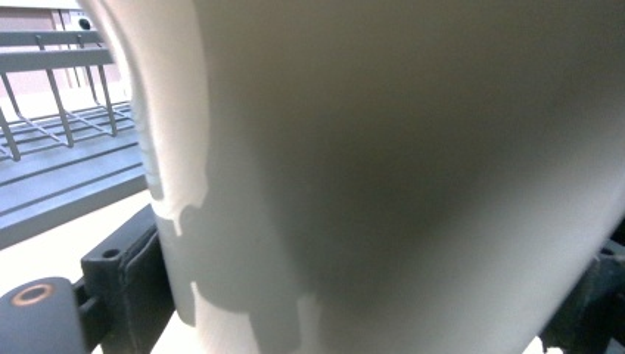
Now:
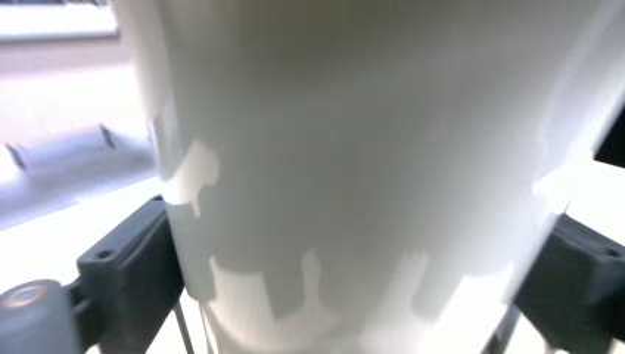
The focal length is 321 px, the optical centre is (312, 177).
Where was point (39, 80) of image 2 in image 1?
out of view
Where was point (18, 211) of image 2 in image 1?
out of view
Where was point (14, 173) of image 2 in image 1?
out of view
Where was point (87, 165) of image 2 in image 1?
out of view
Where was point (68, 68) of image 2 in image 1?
out of view
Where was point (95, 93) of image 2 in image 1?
out of view
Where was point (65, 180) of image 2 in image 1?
out of view
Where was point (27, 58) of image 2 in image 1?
out of view
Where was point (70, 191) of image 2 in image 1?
out of view
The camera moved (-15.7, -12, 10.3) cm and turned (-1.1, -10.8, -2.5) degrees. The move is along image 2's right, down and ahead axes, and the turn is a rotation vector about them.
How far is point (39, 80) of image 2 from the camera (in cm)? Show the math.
In image 1: out of view, so can't triangulate
Estimated depth ~ 113.5 cm
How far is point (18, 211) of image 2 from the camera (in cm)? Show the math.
In image 1: out of view, so can't triangulate
Estimated depth ~ 134.7 cm
